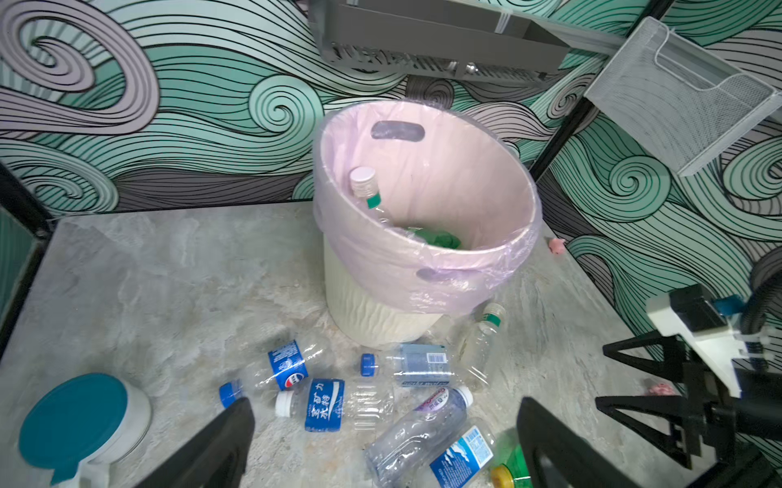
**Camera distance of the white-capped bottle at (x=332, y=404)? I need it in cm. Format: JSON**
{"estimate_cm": 36.8}

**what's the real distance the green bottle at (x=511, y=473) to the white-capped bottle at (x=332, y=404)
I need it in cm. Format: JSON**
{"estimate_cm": 27.2}

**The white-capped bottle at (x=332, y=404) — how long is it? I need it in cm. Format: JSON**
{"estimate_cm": 18.0}

